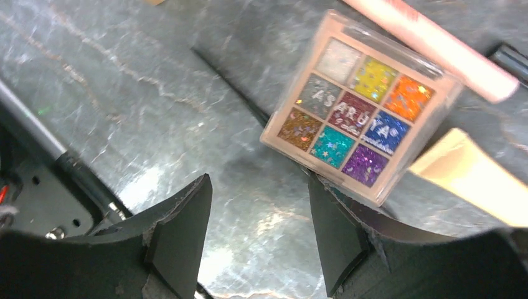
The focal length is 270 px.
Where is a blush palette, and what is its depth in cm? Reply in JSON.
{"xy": [367, 102], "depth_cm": 13.1}
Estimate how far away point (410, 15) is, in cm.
12.3
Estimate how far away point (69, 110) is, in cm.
17.7
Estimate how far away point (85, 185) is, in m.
0.188
